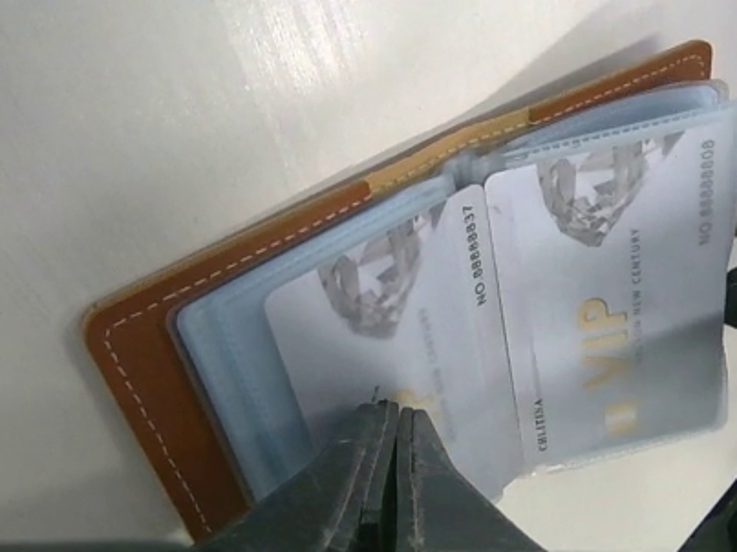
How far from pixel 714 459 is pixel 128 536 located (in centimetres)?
27.5

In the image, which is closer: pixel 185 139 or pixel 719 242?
pixel 185 139

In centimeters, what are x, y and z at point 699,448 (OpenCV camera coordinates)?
(14.4, 7.5, 29.7)

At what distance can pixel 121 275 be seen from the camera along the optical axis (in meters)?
0.119

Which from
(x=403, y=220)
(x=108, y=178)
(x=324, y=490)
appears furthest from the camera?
(x=403, y=220)

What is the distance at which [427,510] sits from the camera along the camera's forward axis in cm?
8.5

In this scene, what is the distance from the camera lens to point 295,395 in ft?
0.462

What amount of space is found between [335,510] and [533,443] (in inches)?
4.27

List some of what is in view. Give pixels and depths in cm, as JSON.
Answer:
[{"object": "sleeve", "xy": [233, 382], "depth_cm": 13.2}]

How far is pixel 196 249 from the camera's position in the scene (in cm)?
12.6

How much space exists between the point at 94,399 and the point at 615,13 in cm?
14.7

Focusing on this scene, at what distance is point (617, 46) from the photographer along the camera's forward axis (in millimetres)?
181

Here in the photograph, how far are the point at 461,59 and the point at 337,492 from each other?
0.315 feet

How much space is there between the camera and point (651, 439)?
18.5 cm

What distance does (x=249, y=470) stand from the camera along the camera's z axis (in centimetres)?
14.0

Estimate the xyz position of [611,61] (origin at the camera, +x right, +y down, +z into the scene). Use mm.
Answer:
(62, -54, 181)

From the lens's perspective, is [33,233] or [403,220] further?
[403,220]

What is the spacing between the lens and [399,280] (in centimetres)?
14.6
